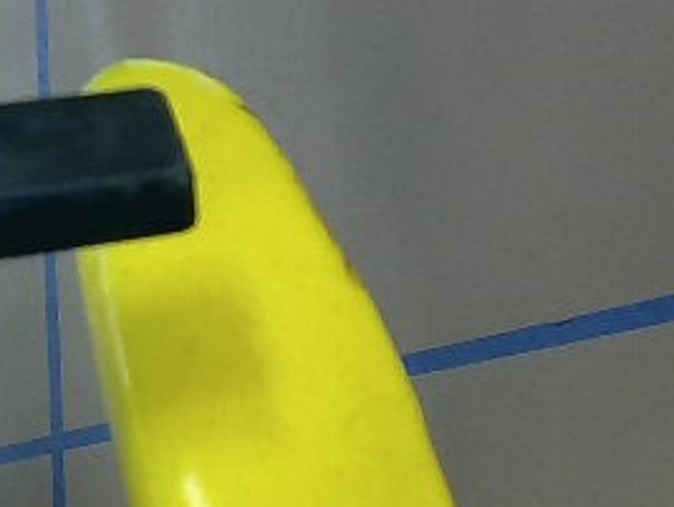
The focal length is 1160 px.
Please estimate how far the spot at (665, 218) lies from the spot at (657, 74).
Options: 17 mm | 38 mm | 57 mm | 25 mm
=> 57 mm
Please estimate how far the spot at (56, 16) lies from the spot at (97, 6).
Options: 9 mm | 18 mm | 5 mm | 36 mm
=> 36 mm
Please estimate how far the spot at (124, 220) lies from the spot at (440, 112).
Options: 185 mm | 382 mm
=> 382 mm
